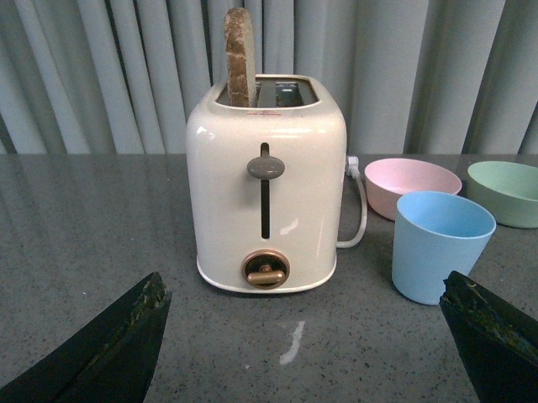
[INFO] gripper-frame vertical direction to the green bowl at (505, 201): down
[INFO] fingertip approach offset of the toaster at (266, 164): 118 mm
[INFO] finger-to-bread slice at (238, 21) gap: 251 mm
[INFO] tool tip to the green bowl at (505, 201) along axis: 261 mm
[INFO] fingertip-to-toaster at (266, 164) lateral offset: 10 mm to the left
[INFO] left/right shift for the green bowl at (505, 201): 269 mm to the right
